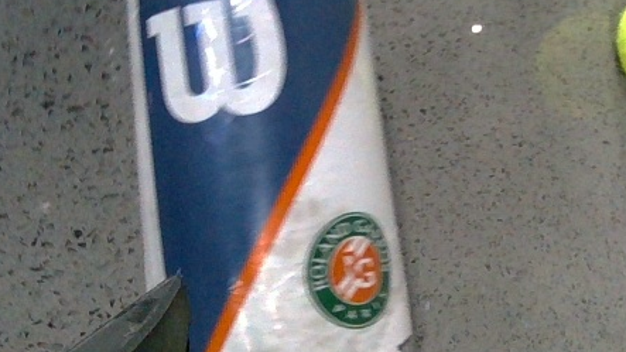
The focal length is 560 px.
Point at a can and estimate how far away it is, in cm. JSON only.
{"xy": [264, 176], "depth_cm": 13.7}
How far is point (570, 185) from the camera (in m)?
0.301
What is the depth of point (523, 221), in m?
0.281
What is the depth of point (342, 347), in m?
0.143
